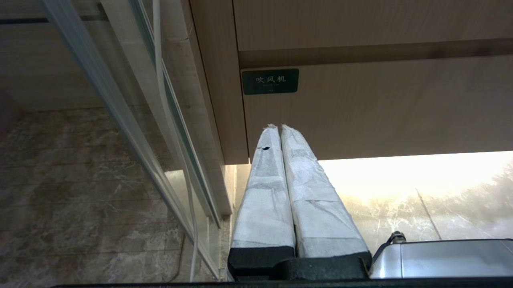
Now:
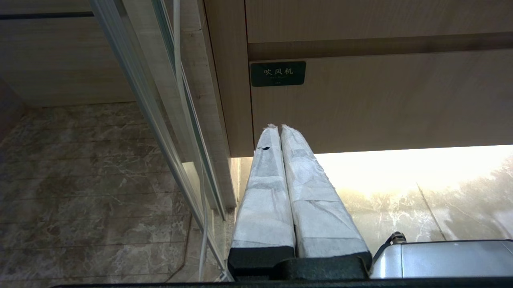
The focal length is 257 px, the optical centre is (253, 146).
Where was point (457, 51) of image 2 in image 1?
[455, 57]
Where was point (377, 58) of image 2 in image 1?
[372, 65]
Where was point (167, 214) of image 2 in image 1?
[162, 221]
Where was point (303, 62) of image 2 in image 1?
[297, 70]
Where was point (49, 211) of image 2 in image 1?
[43, 218]
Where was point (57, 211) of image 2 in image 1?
[51, 218]
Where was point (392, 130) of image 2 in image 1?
[389, 137]
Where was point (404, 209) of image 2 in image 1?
[403, 215]
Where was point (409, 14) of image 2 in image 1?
[405, 20]
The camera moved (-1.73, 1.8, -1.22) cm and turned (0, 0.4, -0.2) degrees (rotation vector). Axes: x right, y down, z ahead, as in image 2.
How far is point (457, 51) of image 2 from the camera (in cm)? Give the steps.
In image 1: (455, 57)
Lens distortion: too large to triangulate
Depth ~ 45.2 cm
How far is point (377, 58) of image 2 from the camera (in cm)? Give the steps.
In image 1: (372, 65)
Lens distortion: small
With the camera's turn undone = (372, 65) rotated by (0, -0.4, 0.2) degrees = (370, 66)
Shift in y = 66 - 58 = 8 px, too small to triangulate
Depth ~ 46.0 cm
